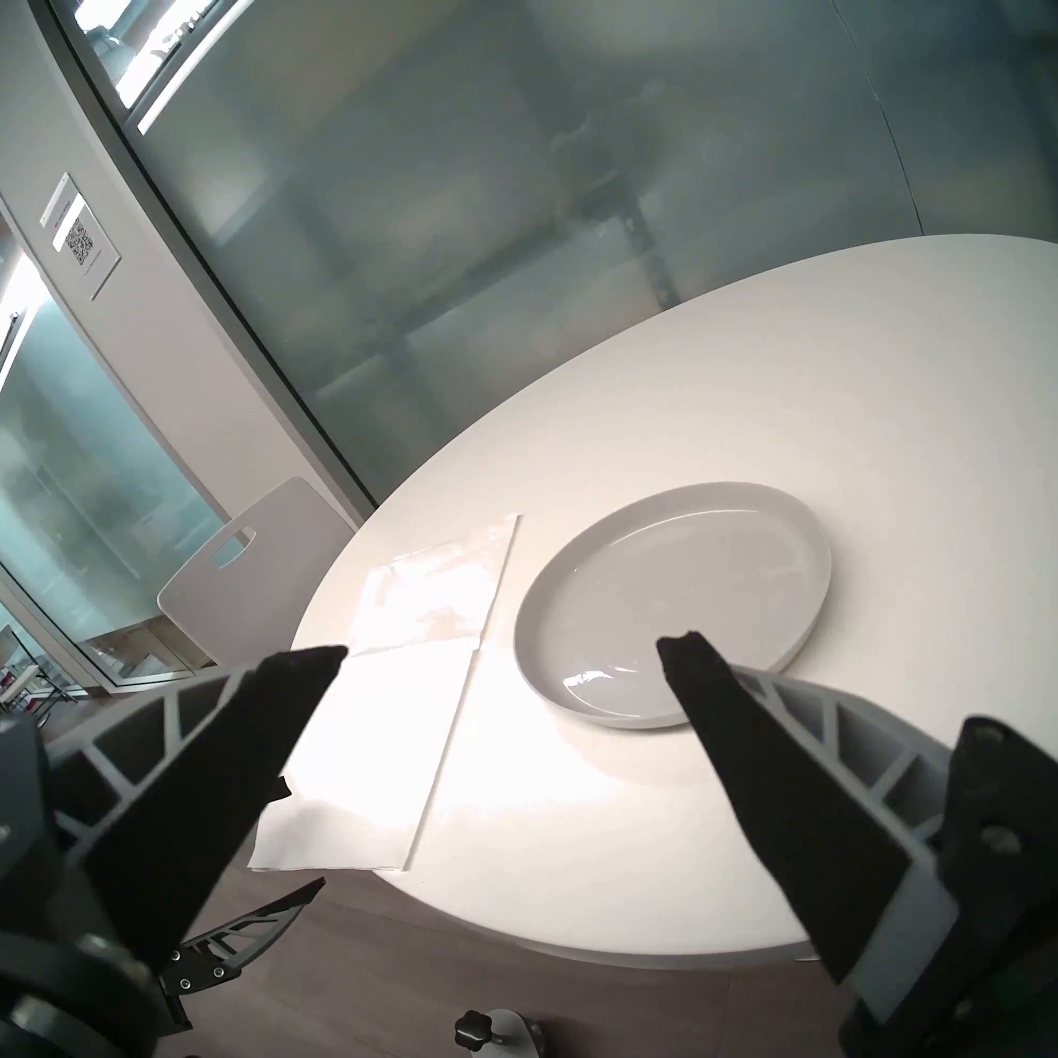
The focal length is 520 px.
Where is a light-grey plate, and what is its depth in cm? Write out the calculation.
Pixel: (724, 560)
Edges: (529, 682), (819, 524)
Apparent size = √((819 − 529)² + (682 − 524)²) = 330 px
Physical size ≈ 18.1 cm
Distance = focal length × physical size / apparent size = 520 × 18.1 / 330 = 28.5 cm
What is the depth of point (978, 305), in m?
0.36
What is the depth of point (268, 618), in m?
1.06
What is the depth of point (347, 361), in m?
1.24
